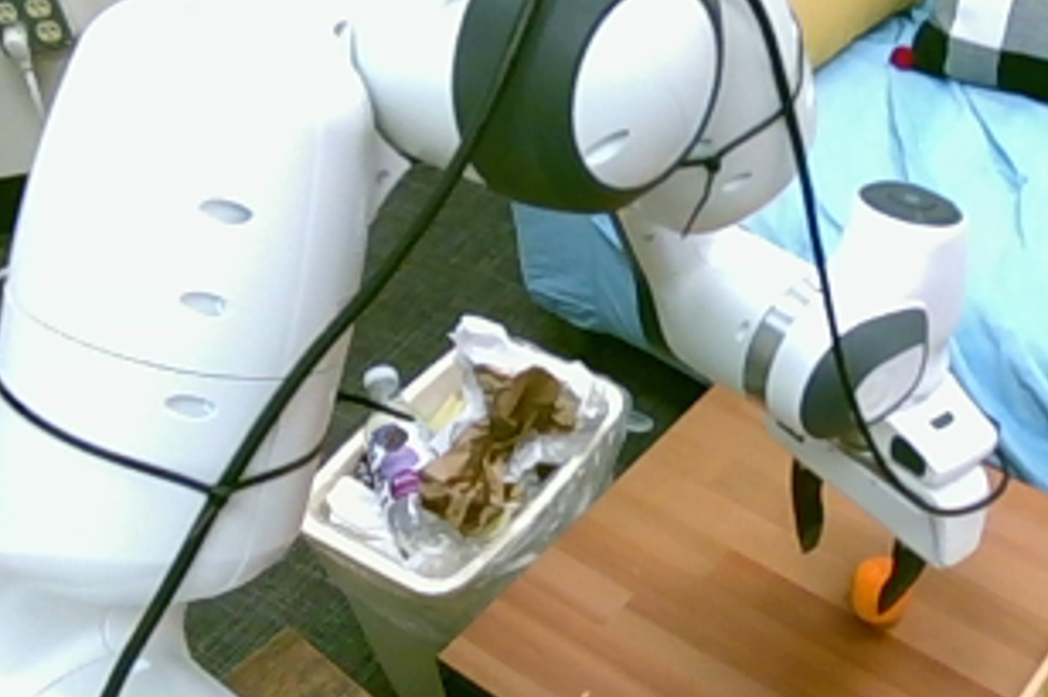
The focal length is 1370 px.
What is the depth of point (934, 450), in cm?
93.2
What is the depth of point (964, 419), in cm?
95.3
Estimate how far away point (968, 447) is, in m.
0.940
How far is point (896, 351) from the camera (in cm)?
83.9
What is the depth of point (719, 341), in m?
0.865
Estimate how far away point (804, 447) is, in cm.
105.8
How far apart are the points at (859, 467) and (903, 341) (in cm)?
18.9
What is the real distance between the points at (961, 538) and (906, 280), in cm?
21.2
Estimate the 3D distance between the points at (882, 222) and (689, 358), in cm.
15.1
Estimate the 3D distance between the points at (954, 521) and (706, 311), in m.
0.237
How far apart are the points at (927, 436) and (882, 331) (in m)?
0.125
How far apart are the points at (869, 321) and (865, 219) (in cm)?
7.4
